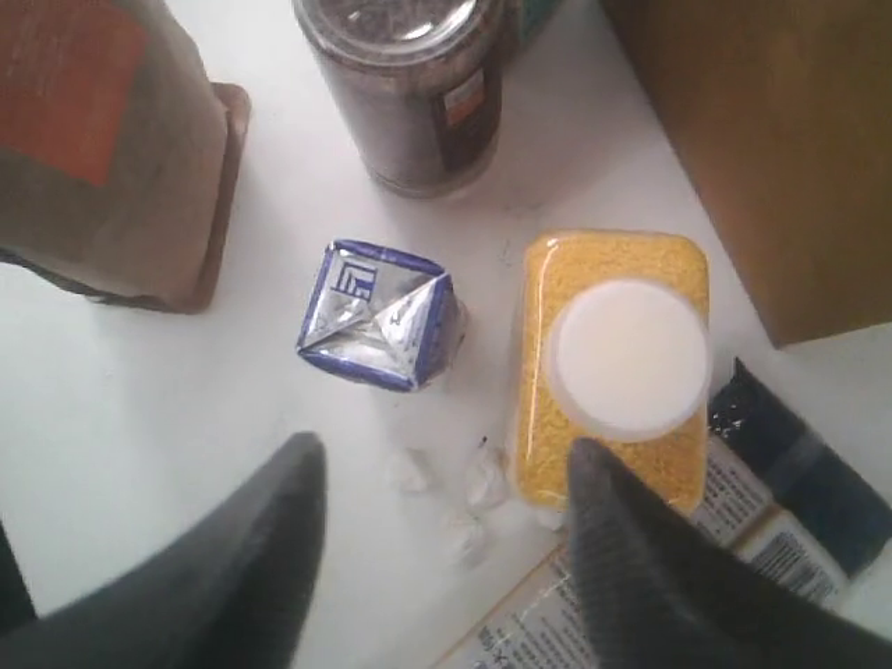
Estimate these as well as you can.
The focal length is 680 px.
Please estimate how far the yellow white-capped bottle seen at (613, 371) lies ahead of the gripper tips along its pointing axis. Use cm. 4.6 cm
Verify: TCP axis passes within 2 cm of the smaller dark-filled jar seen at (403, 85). No
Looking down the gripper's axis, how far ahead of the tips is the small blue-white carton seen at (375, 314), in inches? 4.5 in
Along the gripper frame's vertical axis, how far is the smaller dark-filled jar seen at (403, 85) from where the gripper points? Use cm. 6.0 cm up
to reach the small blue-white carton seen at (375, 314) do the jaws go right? No
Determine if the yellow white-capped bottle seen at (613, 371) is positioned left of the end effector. No
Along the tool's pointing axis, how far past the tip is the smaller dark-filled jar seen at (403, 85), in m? 0.145 m
